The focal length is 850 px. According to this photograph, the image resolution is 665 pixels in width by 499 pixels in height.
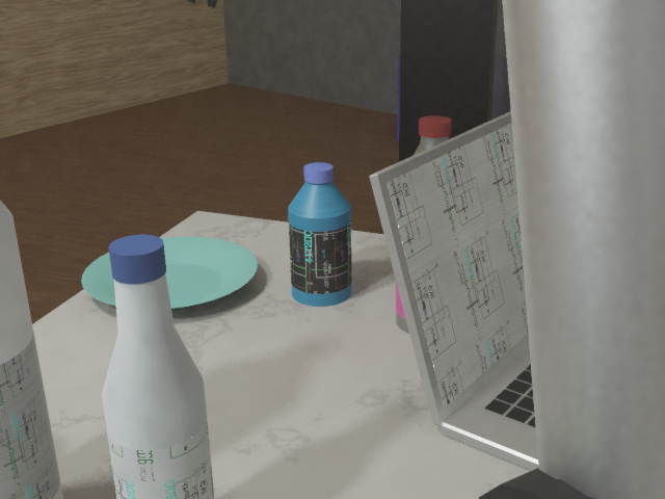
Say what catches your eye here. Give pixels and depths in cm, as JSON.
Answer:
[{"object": "bottle", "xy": [320, 240], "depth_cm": 87.3}]

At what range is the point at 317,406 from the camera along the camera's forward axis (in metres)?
0.73

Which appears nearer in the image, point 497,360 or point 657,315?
point 657,315

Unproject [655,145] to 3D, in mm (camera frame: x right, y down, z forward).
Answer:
(126, -41, 334)

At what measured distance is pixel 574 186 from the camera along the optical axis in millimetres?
345

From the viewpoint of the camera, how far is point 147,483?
1.644ft

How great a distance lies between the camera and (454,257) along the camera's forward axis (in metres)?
0.71

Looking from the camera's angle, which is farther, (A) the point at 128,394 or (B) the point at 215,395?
(B) the point at 215,395

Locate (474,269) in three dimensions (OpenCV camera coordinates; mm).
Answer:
(123, 18, 737)

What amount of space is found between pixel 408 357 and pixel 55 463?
1.147 ft

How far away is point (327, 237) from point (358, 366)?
0.488 feet

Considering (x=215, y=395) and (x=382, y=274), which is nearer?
(x=215, y=395)

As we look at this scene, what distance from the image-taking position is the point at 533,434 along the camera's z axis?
0.67m

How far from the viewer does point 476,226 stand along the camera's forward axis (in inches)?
29.26

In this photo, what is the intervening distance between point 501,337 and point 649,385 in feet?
1.34

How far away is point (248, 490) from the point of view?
633 millimetres

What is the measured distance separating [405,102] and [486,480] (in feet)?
6.13

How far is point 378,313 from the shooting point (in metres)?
0.89
